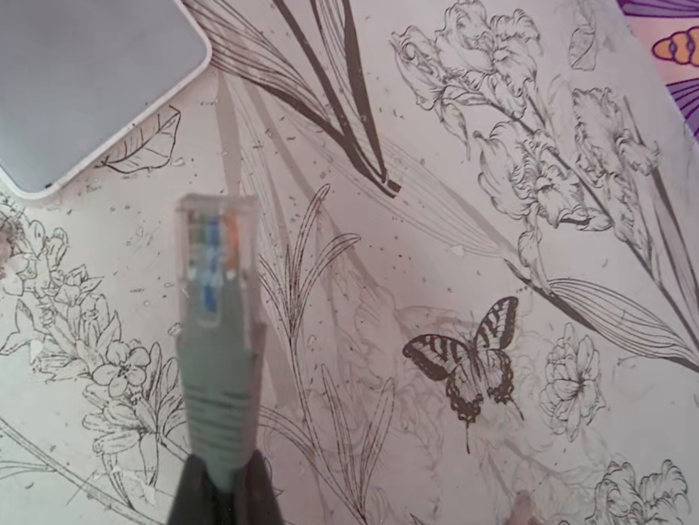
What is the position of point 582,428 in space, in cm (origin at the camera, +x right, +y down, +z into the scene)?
(13.4, 9.2, 35.8)

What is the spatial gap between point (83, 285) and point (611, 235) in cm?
35.4

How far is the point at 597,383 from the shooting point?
370 millimetres

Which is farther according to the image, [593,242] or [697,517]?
[697,517]

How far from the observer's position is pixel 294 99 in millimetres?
245

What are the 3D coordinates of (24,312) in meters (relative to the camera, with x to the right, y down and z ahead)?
(-0.127, 0.020, 0.166)

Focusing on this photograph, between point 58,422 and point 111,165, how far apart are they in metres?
0.10

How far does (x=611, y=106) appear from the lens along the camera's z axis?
40.9 centimetres

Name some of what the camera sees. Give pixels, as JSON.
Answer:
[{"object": "grey plug", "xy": [218, 301]}]

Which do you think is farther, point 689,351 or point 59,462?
point 689,351

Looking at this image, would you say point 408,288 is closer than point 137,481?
No

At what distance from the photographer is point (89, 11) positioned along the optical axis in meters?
0.17

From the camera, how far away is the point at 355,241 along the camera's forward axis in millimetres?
263

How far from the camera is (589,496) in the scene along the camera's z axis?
0.35 metres

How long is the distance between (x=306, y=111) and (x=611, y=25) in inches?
11.54

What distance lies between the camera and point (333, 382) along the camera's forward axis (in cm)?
25.0

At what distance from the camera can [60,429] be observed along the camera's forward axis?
0.569 ft

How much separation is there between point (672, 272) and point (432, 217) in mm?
228
